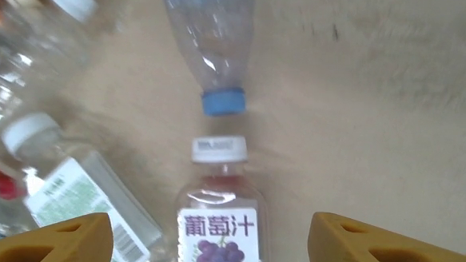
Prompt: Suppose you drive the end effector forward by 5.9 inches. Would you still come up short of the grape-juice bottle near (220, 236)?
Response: no

